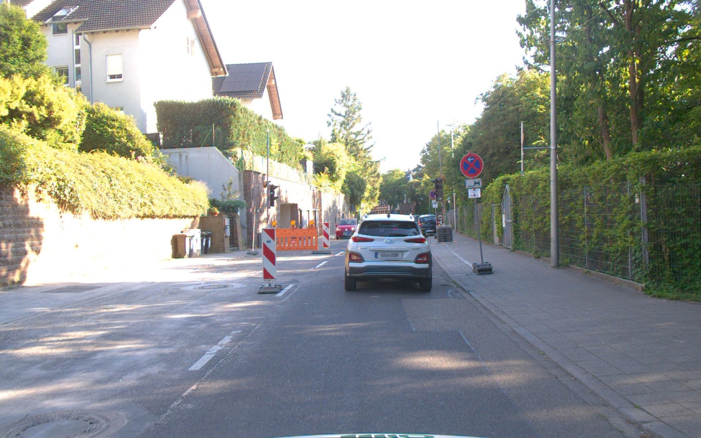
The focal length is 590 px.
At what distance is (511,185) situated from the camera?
2173 cm

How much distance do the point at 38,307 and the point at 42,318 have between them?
1461 millimetres

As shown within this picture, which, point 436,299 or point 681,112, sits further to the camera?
point 681,112

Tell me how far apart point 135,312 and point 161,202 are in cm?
1187

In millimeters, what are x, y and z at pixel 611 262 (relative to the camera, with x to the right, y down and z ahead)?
(5527, 981, 12756)

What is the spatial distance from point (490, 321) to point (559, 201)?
786 cm

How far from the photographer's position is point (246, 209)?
30.6m

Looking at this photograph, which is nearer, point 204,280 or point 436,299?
point 436,299

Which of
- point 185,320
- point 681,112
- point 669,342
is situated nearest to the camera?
point 669,342

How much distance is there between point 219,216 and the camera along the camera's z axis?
1039 inches

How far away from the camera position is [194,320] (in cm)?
891

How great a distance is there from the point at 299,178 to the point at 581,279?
122ft

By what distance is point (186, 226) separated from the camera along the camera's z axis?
24.5m

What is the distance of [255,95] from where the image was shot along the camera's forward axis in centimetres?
5192

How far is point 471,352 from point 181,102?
28.4 metres

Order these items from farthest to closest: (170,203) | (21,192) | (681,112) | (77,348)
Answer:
1. (170,203)
2. (681,112)
3. (21,192)
4. (77,348)

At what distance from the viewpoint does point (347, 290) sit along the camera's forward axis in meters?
12.0

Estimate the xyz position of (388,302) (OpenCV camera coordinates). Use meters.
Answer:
(0.58, 1.48, 10.52)

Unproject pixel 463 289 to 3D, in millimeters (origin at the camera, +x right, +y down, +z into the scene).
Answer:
(2259, 1497, 12425)

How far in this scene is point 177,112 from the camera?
105ft

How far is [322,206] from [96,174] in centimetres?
3346

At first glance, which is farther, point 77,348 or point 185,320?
point 185,320

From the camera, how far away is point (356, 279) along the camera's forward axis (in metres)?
11.9
